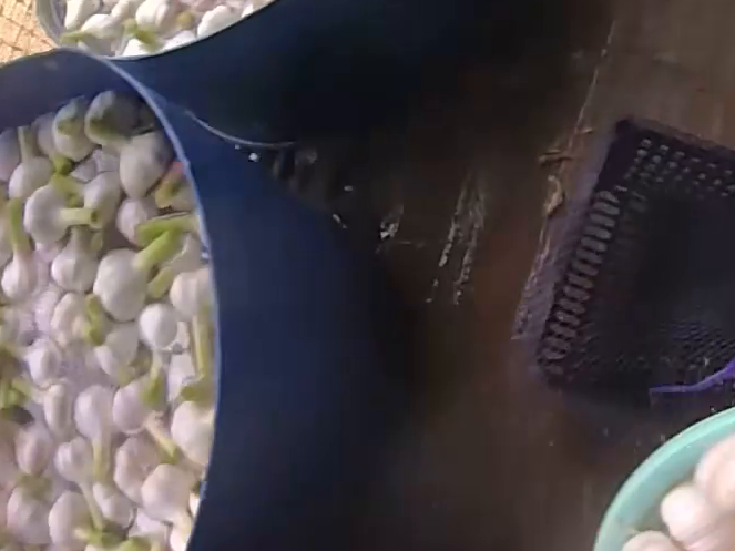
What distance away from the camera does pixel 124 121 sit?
0.627m

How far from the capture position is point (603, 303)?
0.798m

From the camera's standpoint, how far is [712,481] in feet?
0.767

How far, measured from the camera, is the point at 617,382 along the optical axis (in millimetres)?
767

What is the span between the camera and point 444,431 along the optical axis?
0.908m

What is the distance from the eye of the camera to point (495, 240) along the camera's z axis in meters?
0.940
